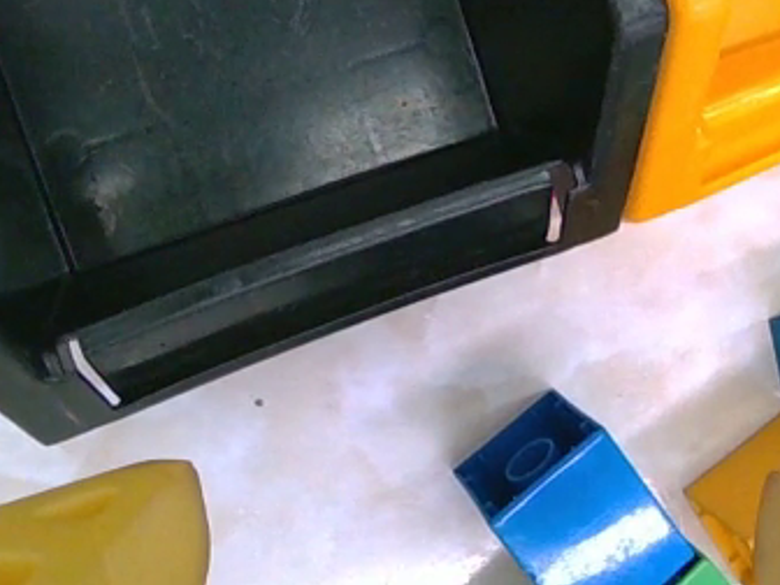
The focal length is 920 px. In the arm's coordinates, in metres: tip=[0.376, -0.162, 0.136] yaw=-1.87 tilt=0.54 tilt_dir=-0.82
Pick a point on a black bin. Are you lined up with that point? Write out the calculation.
Black bin: pixel (328, 289)
Going straight down, the gripper lands at: (330, 329)
Error right in the image ≈ -0.004 m
Error up in the image ≈ 0.014 m
Image right, in the arm's axes = (cos(yaw), sin(yaw)) = (cos(-1.87), sin(-1.87)) = (-0.295, -0.956)
Image up, in the arm's axes = (-sin(yaw), cos(yaw)) = (0.956, -0.295)
Move = error right × image right + error up × image up = -0.004 × (-0.295, -0.956) + 0.014 × (0.956, -0.295) = (0.015, 0.000) m
New position = tip + move = (0.376, -0.162) + (0.015, 0.000) = (0.391, -0.162) m
Distance to move = √(0.015² + 0.000²) = 0.015 m
Lined up (within 0.02 m)? 0.015 < 0.02, so yes
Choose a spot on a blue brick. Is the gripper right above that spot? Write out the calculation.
Blue brick: pixel (579, 521)
Going straight down, the gripper lands at: (330, 329)
Error right in the image ≈ 0.049 m
Error up in the image ≈ -0.037 m
Image right, in the arm's axes = (cos(yaw), sin(yaw)) = (cos(-1.87), sin(-1.87)) = (-0.295, -0.956)
Image up, in the arm's axes = (-sin(yaw), cos(yaw)) = (0.956, -0.295)
Move = error right × image right + error up × image up = 0.049 × (-0.295, -0.956) + (-0.037) × (0.956, -0.295) = (-0.050, -0.036) m
New position = tip + move = (0.376, -0.162) + (-0.050, -0.036) = (0.326, -0.198) m
Distance to move = √((-0.050)² + (-0.036)²) = 0.062 m
Lined up (within 0.02 m)? 0.062 ≥ 0.02, so no
